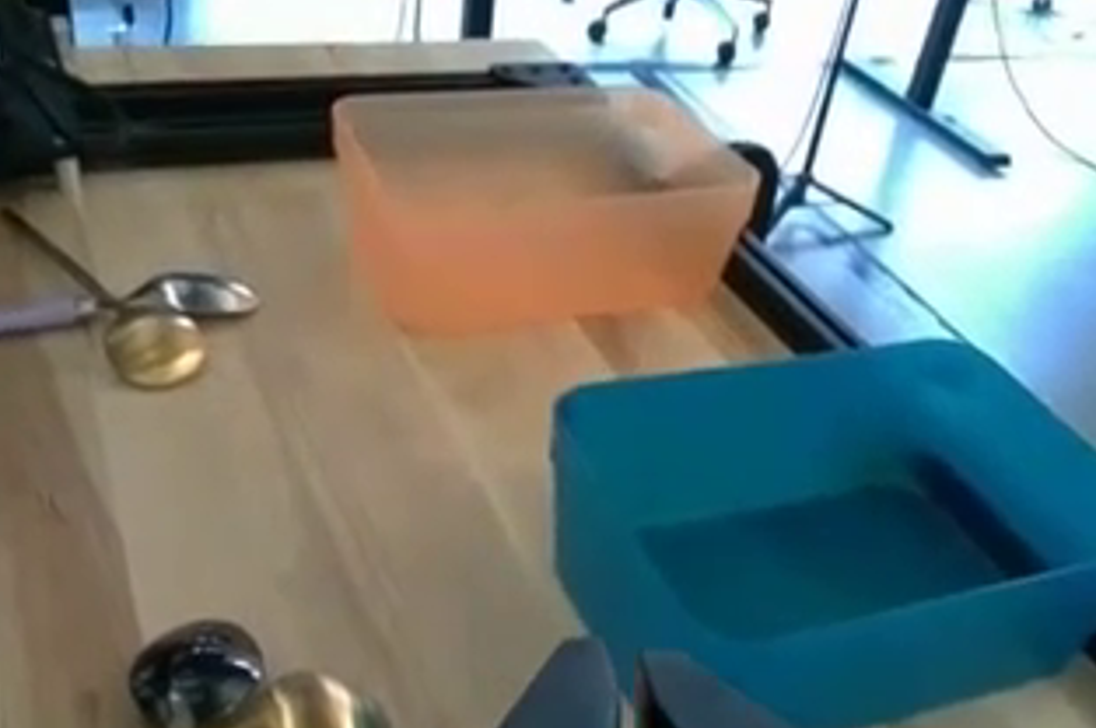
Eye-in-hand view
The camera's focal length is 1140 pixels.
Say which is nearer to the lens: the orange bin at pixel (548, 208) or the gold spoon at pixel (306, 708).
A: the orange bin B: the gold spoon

B

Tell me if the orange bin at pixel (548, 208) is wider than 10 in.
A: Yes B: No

B

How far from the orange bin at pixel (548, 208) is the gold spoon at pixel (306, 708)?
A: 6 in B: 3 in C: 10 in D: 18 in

C

